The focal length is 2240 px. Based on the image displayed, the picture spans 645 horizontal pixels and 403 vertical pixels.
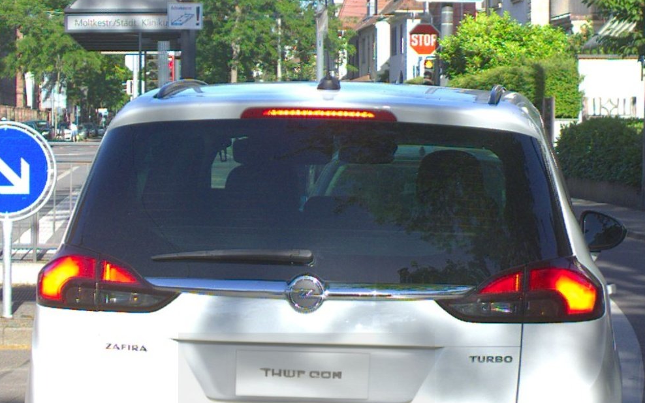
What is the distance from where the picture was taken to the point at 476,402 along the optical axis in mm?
6269

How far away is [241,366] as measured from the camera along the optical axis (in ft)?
21.0

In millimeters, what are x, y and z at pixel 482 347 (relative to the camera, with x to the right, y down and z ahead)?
(444, 403, 6238)

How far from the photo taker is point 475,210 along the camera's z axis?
20.7ft

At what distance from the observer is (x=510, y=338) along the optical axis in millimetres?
6201

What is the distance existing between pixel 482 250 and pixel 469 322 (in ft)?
0.75

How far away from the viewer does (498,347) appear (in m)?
6.24

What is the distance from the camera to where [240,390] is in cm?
637

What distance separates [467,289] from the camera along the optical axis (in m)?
6.21

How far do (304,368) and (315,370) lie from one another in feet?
0.21

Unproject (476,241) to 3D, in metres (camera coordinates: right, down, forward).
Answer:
(0.43, 0.11, 6.23)

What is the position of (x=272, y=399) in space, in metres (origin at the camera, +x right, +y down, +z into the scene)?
(-0.14, 0.56, 6.34)

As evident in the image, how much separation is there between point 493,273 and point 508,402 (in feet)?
1.21

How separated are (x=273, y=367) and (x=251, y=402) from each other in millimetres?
124

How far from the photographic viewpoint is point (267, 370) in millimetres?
6290

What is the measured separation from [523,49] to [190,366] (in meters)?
51.7

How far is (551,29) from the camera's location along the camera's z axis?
59464 millimetres

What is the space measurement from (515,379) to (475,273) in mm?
314
